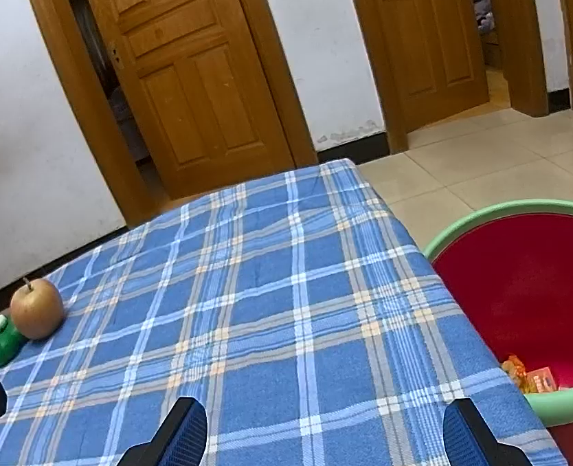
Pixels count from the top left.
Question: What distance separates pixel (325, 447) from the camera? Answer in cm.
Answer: 21.2 cm

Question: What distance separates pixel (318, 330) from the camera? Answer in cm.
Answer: 29.8 cm

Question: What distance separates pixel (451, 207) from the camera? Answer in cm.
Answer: 145.2 cm

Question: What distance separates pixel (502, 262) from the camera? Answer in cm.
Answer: 39.5 cm

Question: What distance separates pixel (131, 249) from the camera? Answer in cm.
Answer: 55.0 cm

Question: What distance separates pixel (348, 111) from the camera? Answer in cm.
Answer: 191.8 cm

